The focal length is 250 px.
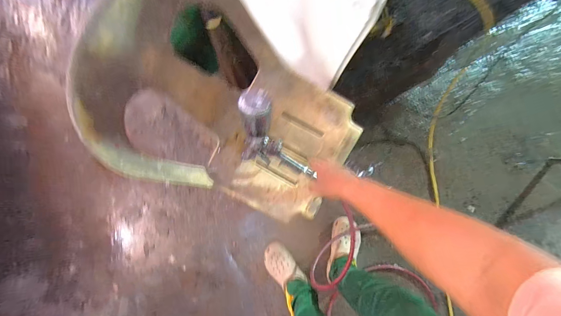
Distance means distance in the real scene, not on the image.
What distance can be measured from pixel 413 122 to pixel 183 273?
47.26 inches

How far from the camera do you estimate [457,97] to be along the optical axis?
43.70 inches

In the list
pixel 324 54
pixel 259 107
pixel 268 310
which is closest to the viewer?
pixel 259 107

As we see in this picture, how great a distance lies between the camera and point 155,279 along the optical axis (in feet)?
3.699

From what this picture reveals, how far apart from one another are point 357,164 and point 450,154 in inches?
16.64

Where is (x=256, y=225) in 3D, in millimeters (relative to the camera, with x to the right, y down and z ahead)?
(-108, 298, 1116)

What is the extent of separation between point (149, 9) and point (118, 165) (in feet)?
0.838

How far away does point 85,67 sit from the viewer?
0.347 metres

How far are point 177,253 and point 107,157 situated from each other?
2.805ft

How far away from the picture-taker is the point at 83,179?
1.204m

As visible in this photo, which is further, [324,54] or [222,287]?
[222,287]

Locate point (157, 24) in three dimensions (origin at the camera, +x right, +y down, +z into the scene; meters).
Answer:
(-0.201, -0.217, 0.407)

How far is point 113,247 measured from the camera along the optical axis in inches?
44.03

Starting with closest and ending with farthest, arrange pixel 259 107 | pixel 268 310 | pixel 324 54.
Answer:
1. pixel 259 107
2. pixel 324 54
3. pixel 268 310

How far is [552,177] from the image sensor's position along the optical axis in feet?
3.860

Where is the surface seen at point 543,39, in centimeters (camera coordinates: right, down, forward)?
(118.6, -53.4, 116.0)

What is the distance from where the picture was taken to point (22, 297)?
112.2 centimetres

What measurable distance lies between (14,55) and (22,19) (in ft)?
0.560

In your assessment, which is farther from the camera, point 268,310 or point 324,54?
point 268,310

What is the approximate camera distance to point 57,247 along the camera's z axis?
1.153 meters

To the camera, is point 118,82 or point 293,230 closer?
point 118,82

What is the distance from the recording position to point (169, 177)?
52.5 centimetres

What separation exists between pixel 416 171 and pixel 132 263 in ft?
4.308
